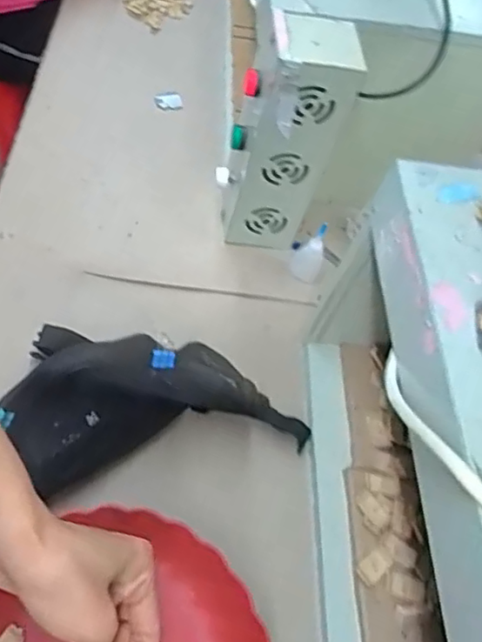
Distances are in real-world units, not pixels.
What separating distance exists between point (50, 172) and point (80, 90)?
194 millimetres

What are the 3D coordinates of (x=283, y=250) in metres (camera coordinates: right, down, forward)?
(0.051, -0.095, 0.762)

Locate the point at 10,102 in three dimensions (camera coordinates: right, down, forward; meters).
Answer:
(-0.523, -0.494, 1.233)

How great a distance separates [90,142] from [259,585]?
581 mm

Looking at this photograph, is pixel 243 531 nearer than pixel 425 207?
No

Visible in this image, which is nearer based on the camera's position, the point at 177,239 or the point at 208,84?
the point at 177,239

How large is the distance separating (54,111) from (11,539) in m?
0.67

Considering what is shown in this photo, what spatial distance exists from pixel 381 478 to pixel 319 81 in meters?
0.38

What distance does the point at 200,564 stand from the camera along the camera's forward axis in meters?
0.53

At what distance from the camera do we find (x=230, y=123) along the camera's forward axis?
2.831 feet

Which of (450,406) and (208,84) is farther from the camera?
(208,84)

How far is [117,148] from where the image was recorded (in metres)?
0.81

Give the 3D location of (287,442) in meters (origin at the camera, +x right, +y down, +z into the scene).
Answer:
(0.042, 0.111, 0.628)

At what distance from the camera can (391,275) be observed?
464 mm

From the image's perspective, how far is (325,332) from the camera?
709 millimetres

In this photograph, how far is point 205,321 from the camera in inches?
27.35

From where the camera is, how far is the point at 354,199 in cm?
83.6

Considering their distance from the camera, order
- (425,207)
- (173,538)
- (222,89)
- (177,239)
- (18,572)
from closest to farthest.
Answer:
(18,572), (425,207), (173,538), (177,239), (222,89)

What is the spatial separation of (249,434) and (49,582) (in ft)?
1.03

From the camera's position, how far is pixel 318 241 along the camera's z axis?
0.71 m

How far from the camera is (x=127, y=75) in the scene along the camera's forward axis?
2.959ft

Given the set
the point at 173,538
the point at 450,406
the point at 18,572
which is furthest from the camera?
the point at 173,538

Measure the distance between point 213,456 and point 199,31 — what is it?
2.481 feet
